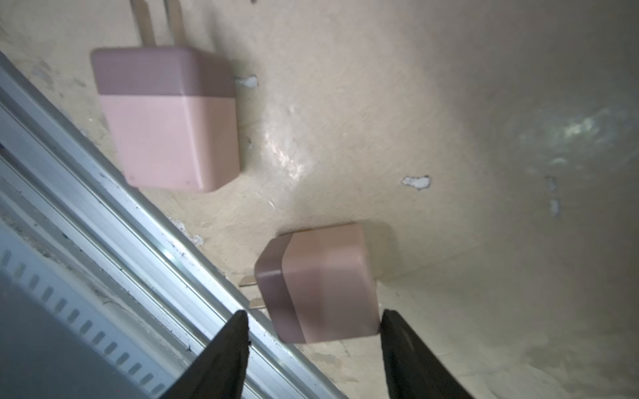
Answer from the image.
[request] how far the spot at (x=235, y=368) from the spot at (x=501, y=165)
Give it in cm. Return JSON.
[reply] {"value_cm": 12.3}
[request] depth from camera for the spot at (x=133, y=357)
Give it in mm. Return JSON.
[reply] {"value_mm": 161}
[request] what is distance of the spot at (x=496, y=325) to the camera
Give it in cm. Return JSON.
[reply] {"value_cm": 10.8}
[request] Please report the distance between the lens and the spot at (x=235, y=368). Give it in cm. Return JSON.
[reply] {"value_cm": 8.2}
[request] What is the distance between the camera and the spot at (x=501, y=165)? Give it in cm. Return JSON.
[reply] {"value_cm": 8.6}
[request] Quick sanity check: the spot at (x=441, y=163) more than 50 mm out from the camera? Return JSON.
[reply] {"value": true}
